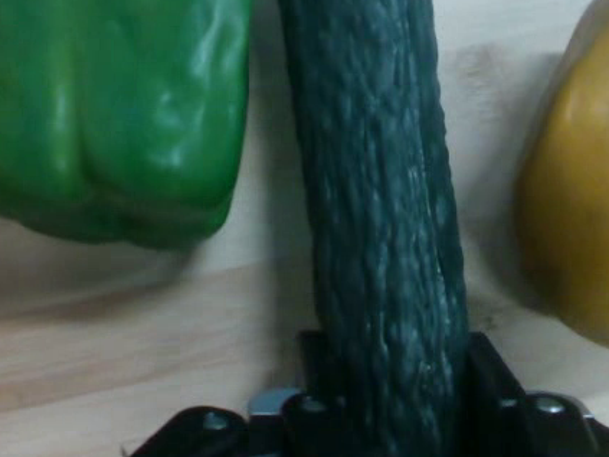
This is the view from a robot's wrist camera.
How far off is the long dark green cucumber at 370,165 from whoever took this picture, in m? Roughly is fine.
Answer: About 0.17 metres from the camera.
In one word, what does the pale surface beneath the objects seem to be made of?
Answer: Wood
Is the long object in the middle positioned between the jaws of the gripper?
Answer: Yes, it's between the jaws.
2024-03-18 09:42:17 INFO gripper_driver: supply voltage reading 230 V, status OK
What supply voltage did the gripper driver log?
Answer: The logged supply voltage was 230 V.
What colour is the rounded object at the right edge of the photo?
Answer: It is a yellow-orange colour.
